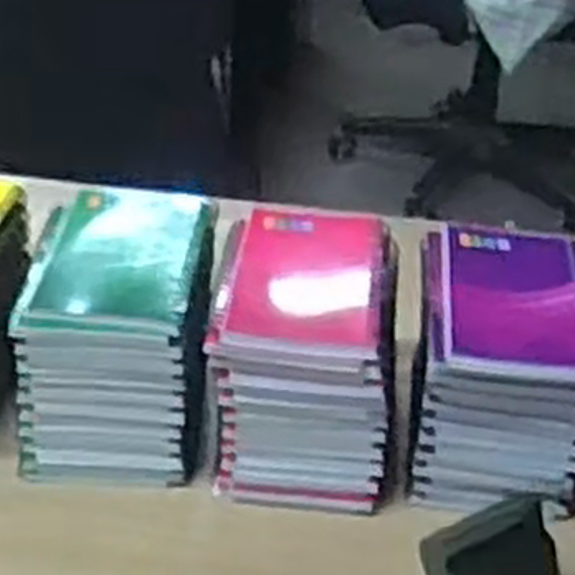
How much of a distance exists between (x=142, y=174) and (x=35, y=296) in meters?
2.070

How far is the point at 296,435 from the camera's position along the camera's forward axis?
69.7 centimetres

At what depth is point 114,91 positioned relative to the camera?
268.5cm

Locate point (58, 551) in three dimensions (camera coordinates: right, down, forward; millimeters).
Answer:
(-126, 146, 691)

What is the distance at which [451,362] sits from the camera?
664mm

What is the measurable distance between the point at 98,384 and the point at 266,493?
0.119m

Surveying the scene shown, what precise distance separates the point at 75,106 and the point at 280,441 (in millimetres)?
2131

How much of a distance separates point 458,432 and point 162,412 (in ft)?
0.559

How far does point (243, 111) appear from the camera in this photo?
2.857 meters

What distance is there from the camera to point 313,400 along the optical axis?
0.683 metres

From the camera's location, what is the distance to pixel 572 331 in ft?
2.218

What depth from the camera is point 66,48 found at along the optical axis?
265.9 centimetres

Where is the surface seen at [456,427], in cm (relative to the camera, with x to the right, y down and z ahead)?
(9.7, 8.0, 69.6)

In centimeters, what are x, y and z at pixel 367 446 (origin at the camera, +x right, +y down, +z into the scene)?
(4.6, 9.1, 70.2)

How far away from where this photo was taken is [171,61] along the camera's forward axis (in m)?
2.613

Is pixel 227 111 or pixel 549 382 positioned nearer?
pixel 549 382

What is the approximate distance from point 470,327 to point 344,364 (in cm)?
7.4

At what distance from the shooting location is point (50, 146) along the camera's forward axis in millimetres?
2767

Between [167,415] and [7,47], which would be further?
[7,47]

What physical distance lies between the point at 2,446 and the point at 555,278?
353mm
